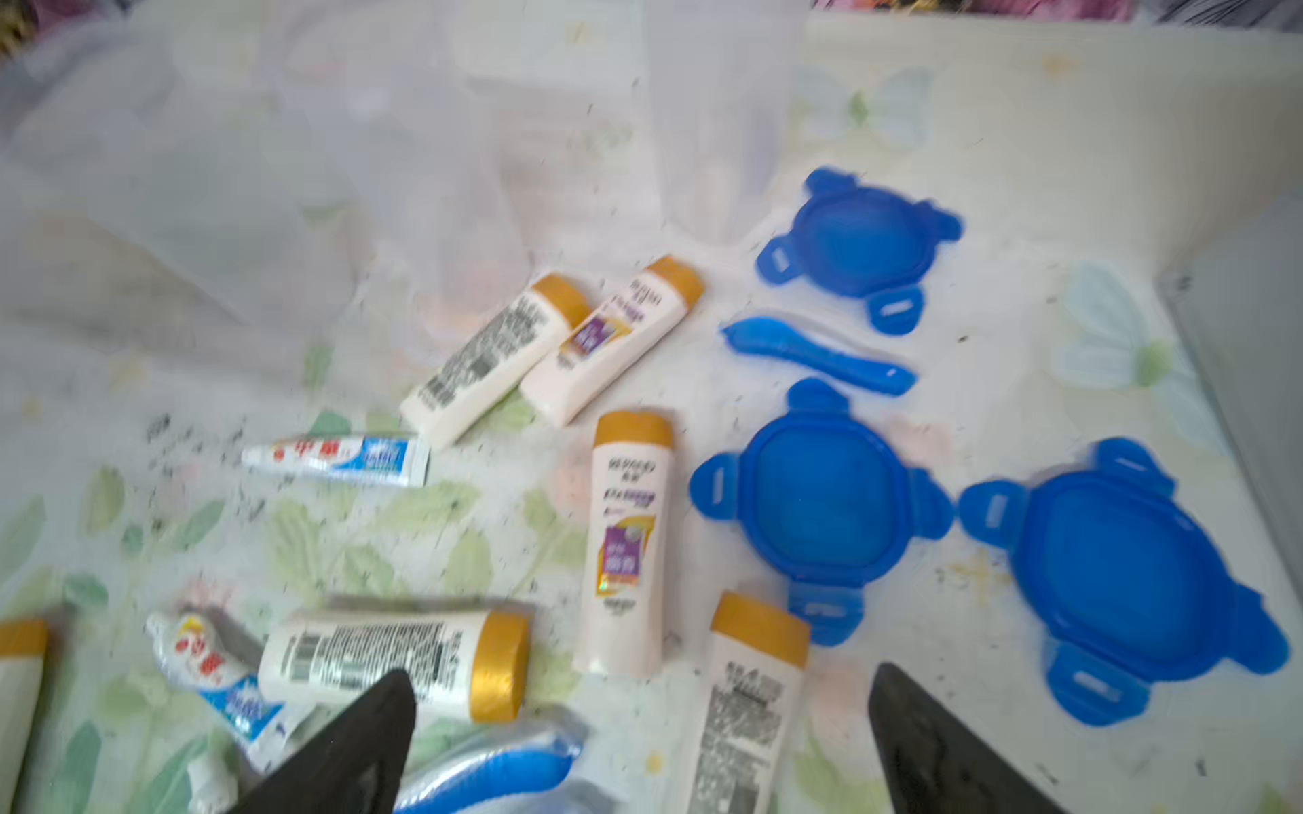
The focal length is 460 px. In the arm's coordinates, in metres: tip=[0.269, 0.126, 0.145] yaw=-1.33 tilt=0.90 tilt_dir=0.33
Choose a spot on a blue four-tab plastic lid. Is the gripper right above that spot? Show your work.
Blue four-tab plastic lid: pixel (862, 241)
Where the gripper would land: (672, 666)
Offset right in the picture ≈ 0.125 m
Offset up in the picture ≈ 0.227 m
Picture right, in the arm's axes = (cos(yaw), sin(yaw)) = (cos(-1.33), sin(-1.33)) = (0.238, -0.971)
Picture up, in the arm's axes = (-sin(yaw), cos(yaw)) = (0.971, 0.238)
Move = offset right * picture right + offset up * picture up = 0.125 * (0.238, -0.971) + 0.227 * (0.971, 0.238) = (0.250, -0.067) m
Goal = tip + move = (0.269, 0.126) + (0.250, -0.067) = (0.519, 0.059) m
Distance to move = sqrt(0.250^2 + (-0.067)^2) = 0.259 m
Lined up (within 0.02 m)? 0.259 >= 0.02, so no
